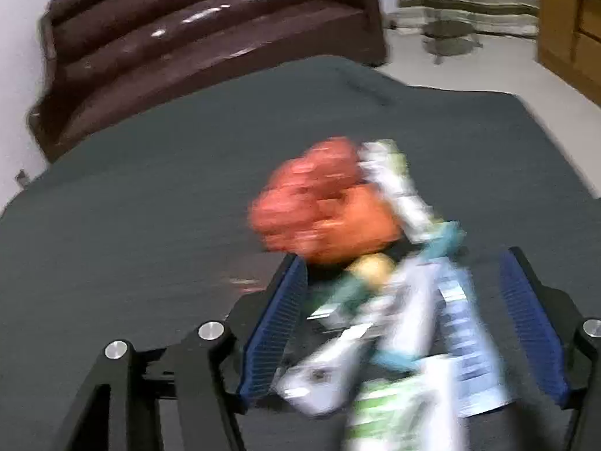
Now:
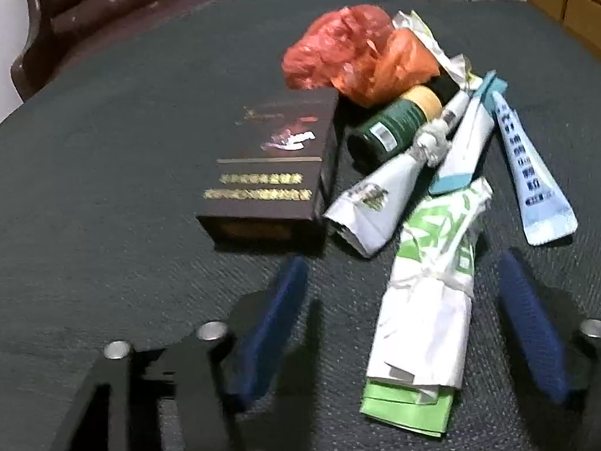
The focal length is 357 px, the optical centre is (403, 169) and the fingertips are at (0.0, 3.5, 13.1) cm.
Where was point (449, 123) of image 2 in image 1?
[396, 296]
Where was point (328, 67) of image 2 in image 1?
[290, 228]
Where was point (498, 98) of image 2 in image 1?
[447, 264]
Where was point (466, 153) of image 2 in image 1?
[410, 330]
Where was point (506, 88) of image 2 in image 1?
[464, 238]
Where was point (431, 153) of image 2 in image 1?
[374, 335]
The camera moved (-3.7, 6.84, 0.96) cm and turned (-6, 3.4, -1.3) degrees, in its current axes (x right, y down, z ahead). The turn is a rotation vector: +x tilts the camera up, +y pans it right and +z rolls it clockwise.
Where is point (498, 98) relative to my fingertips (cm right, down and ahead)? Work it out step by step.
In image 1: (447, 264)
Lens distortion: small
Without the rotation = (447, 264) rotated by (6, -3.4, 1.3) degrees = (423, 225)
Parallax in y = 225 − 98 = 127 px
Pixels from centre = 225 − 169 = 56 px
Depth = (focal length × move down − pixels from centre × move ahead) / parallax = (357 × 6.84 − 56 × 0.96) / 127 = (2441.88 − 53.76) / 127 = 2388.12 / 127 = 18.8 cm
Right of the camera ≈ 5.2 cm
Down from the camera ≈ -3.9 cm
From the fingertips = (right, down, depth) − fingertips = (5.2, -3.9, 18.8) − (0.0, 3.5, 13.1) = (5.2, -7.4, 5.7) cm
Would the fingertips close on that exact spot? no
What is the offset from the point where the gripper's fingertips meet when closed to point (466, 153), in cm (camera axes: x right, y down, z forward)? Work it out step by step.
In image 1: (410, 330)
Lens distortion: too large to triangulate
Depth by eye ≈ 16.2 cm
Right of the camera = (x − centre x) × depth / focal length = (466 − 403) × 16.2 / 357 = 2.9 cm
Down from the camera = (y − centre y) × depth / focal length = (153 − 169) × 16.2 / 357 = -0.7 cm
From the fingertips = (right, down, depth) − fingertips = (2.9, -0.7, 16.2) − (0.0, 3.5, 13.1) = (2.9, -4.2, 3.1) cm
Would the fingertips close on that exact spot? no
